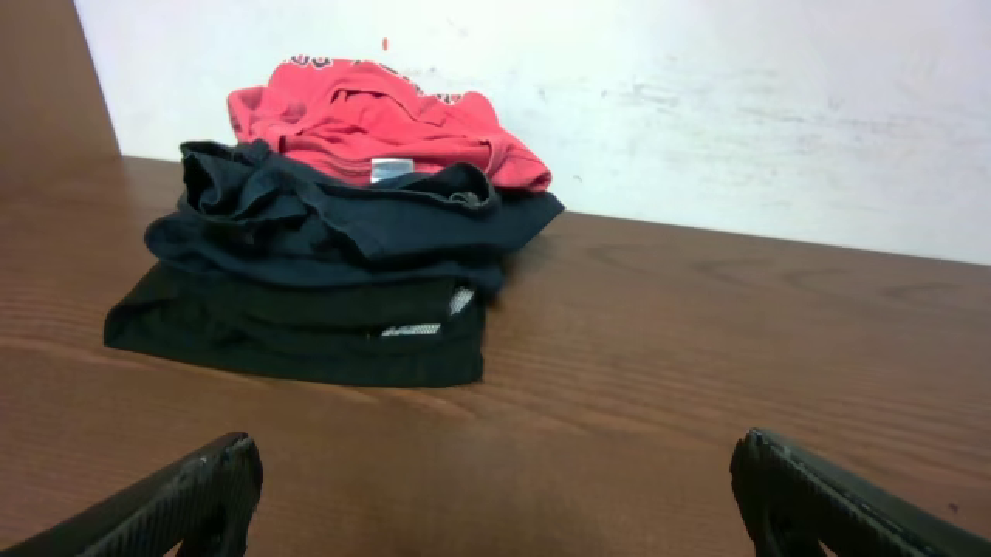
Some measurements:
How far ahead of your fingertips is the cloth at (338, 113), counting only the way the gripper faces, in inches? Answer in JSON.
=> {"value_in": 14.0}
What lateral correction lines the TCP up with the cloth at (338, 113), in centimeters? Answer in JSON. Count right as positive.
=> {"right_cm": -13.2}
